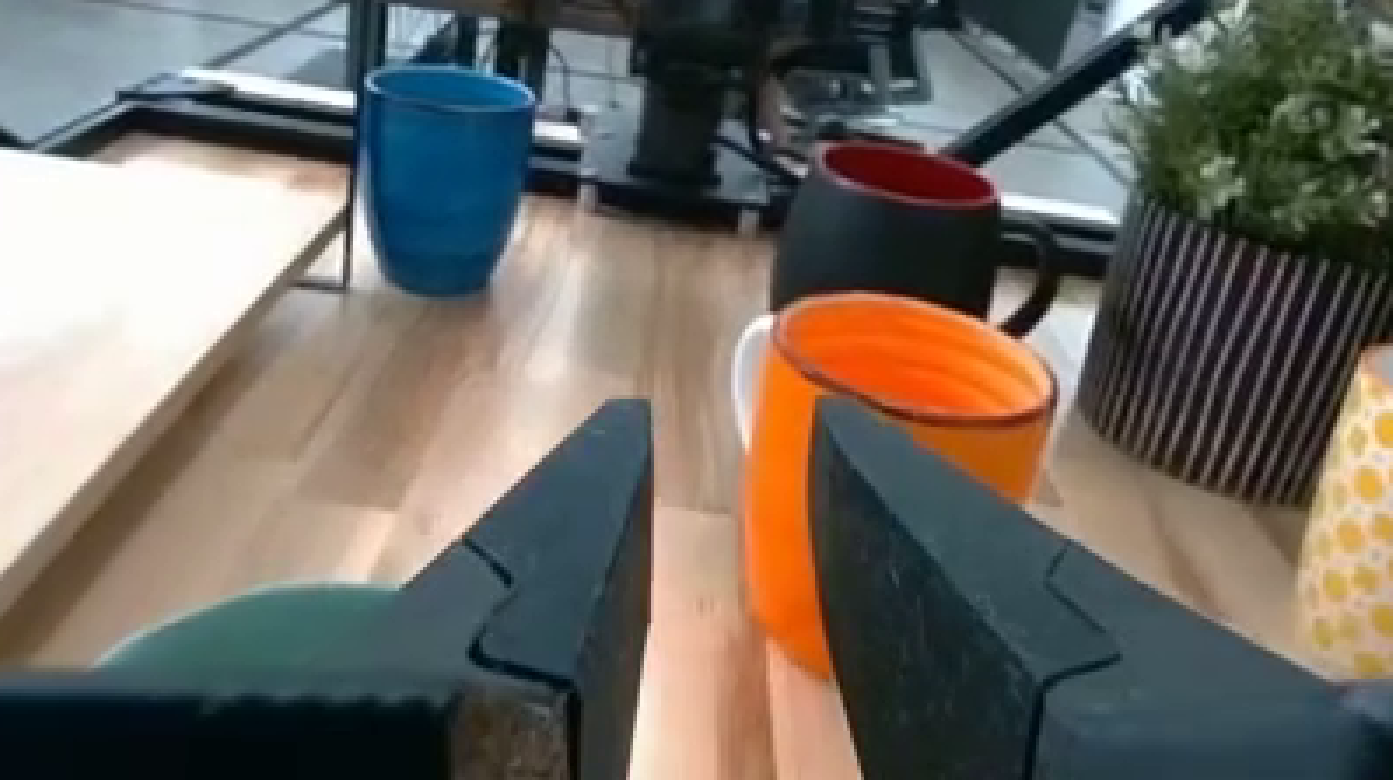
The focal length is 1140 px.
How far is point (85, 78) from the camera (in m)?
3.451
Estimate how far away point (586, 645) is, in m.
0.062
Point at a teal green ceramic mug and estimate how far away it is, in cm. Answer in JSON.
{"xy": [278, 627], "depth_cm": 21.4}
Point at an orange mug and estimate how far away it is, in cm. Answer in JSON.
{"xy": [894, 351], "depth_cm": 38.3}
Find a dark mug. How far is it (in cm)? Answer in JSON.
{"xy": [894, 225], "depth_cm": 48.5}
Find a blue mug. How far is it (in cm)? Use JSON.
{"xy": [442, 110], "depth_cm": 54.4}
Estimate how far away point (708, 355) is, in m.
0.568
